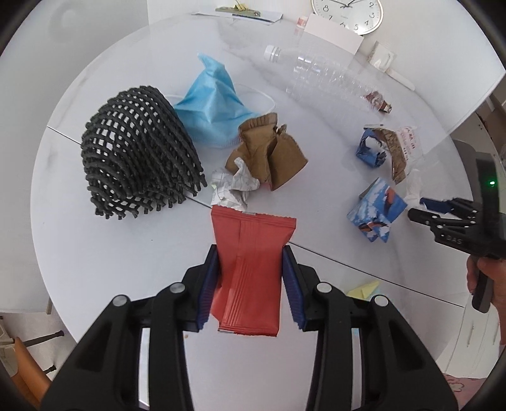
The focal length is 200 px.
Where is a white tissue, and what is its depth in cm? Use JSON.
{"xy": [232, 190], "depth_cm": 16.7}
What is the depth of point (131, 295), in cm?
14.3
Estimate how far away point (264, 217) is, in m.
0.124
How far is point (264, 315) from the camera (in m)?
0.107
